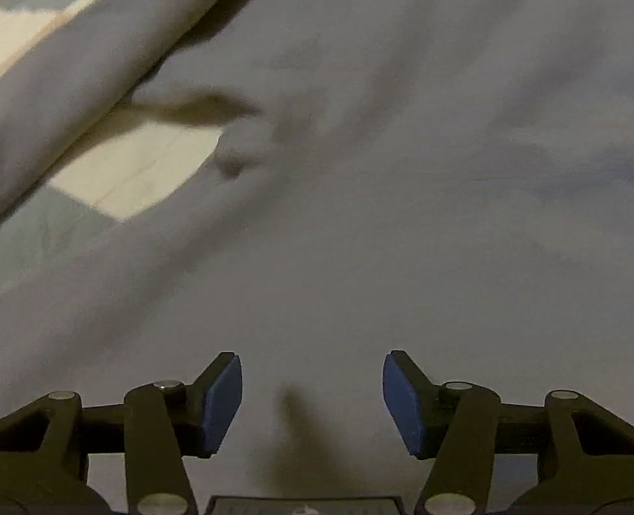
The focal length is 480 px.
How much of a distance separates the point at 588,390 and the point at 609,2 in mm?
202

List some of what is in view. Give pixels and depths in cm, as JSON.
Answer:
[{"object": "grey long-sleeved shirt", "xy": [429, 126], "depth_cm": 21.0}]

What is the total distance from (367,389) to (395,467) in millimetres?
38

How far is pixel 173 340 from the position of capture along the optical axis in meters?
0.229

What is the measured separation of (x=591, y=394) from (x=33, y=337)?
0.292 metres

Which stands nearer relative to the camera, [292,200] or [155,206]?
[292,200]

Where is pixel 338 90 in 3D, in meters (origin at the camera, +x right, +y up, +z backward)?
(0.010, 0.079, -0.222)

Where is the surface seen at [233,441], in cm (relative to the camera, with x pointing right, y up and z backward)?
(-3.9, -8.7, -21.5)

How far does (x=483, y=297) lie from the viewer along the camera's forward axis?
197 mm

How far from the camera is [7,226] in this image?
0.880ft

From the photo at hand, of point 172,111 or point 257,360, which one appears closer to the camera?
point 257,360

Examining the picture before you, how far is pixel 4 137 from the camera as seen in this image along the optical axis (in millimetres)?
239

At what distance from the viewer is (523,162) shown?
0.196 meters

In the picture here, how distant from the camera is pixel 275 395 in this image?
8.38 inches

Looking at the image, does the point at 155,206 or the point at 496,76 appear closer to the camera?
the point at 496,76

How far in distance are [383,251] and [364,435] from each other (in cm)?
8.1

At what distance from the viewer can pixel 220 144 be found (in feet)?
0.721

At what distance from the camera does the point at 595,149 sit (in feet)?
0.635
